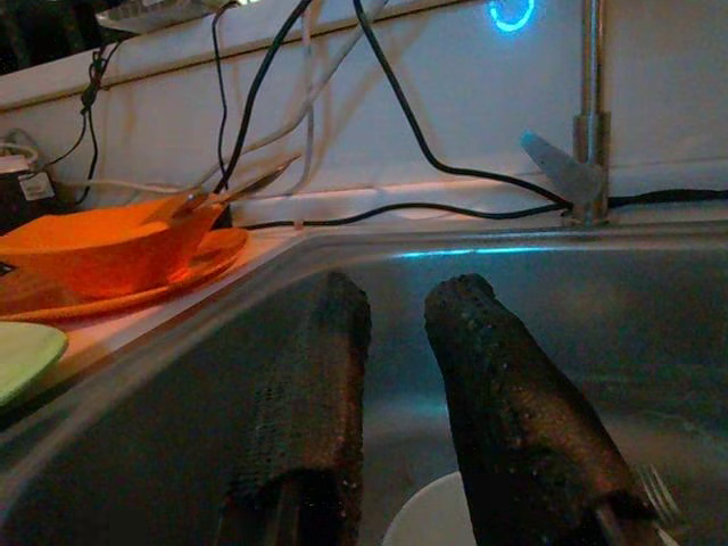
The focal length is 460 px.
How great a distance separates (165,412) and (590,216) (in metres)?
0.344

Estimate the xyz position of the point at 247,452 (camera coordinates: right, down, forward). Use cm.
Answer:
(-1.5, 2.3, 5.7)

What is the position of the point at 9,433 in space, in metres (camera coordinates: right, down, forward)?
(-0.161, 0.075, 0.205)

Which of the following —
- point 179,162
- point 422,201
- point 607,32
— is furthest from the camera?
point 179,162

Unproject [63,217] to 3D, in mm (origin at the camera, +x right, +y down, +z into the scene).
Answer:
(-298, -49, 445)

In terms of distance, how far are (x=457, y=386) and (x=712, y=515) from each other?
360 mm

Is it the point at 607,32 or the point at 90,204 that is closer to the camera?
the point at 607,32

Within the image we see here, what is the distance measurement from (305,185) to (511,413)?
49.6cm

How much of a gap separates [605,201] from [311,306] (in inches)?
13.59

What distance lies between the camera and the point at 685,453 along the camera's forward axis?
0.350m

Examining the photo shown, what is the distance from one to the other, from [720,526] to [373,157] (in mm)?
417

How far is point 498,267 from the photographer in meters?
0.380

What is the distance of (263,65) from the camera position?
1.379 feet

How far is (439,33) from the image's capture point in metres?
0.422

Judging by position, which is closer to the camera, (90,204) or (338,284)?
(338,284)

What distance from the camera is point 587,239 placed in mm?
358

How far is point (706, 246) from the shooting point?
321mm

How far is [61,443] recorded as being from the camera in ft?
0.671

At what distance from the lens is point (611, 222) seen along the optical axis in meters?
0.377

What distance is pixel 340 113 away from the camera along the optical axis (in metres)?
0.486

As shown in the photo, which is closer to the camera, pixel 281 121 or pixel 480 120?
pixel 480 120

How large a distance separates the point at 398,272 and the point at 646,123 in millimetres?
252

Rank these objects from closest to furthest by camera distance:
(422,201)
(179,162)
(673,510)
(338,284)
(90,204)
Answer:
(338,284)
(673,510)
(422,201)
(179,162)
(90,204)
